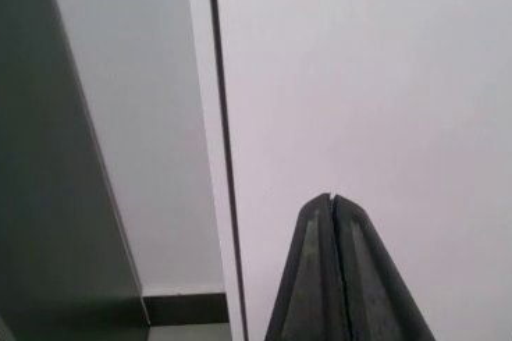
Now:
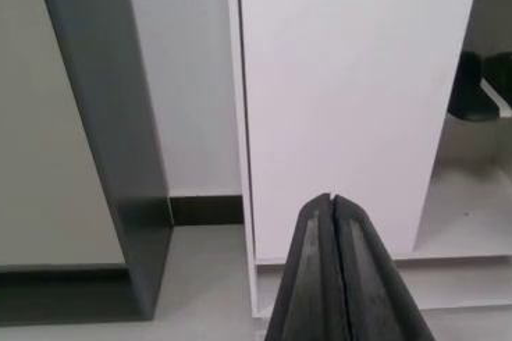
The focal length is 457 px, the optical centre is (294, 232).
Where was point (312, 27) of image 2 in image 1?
[349, 161]
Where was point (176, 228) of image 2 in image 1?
[153, 330]
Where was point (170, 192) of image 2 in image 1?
[143, 291]
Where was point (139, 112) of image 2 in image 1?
[89, 216]
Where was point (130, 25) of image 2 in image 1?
[69, 101]
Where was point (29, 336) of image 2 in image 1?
out of view
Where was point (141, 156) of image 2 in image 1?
[92, 278]
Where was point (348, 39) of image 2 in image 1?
[410, 177]
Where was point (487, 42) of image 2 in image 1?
out of view
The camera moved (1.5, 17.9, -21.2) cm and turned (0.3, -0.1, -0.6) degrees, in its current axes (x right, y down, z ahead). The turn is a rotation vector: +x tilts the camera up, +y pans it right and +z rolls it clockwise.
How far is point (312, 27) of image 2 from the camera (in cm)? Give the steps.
Match in image 1: (349, 161)
Lens distortion: small
With the camera's turn undone = (349, 161) rotated by (-0.3, 0.1, 0.6) degrees = (350, 164)
Parallax in y = 164 - 27 = 137 px
Pixels from centre = 164 - 232 = -68 px
Depth = (focal length · move down - pixels from centre · move ahead) / parallax = (457 · 17.9 - (-68) · (-21.2)) / 137 = (8180.3 - 1441.6) / 137 = 6738.7 / 137 = 49.2 cm
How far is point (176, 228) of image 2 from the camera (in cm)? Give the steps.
Match in image 1: (153, 330)
Lens distortion: small
With the camera's turn undone = (153, 330) rotated by (-0.3, 0.1, 0.6) degrees = (153, 331)
Parallax in y = 331 - 228 = 103 px
Pixels from centre = 331 - 232 = 99 px
Depth = (focal length · move down - pixels from centre · move ahead) / parallax = (457 · 17.9 - 99 · (-21.2)) / 103 = (8180.3 - (-2098.8)) / 103 = 10279.1 / 103 = 99.8 cm
